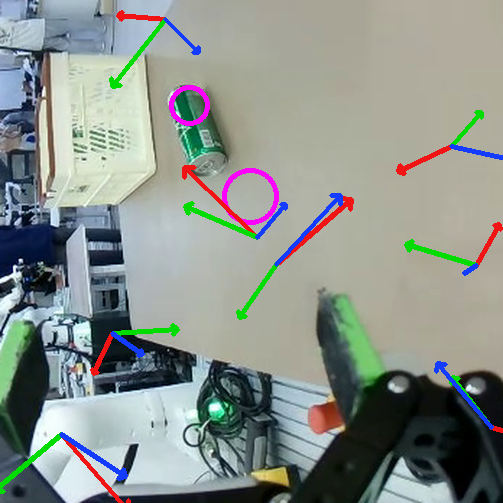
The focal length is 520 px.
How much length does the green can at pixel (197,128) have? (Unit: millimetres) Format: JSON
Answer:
{"answer_mm": 129}
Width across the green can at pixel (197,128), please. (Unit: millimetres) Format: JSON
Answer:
{"answer_mm": 51}
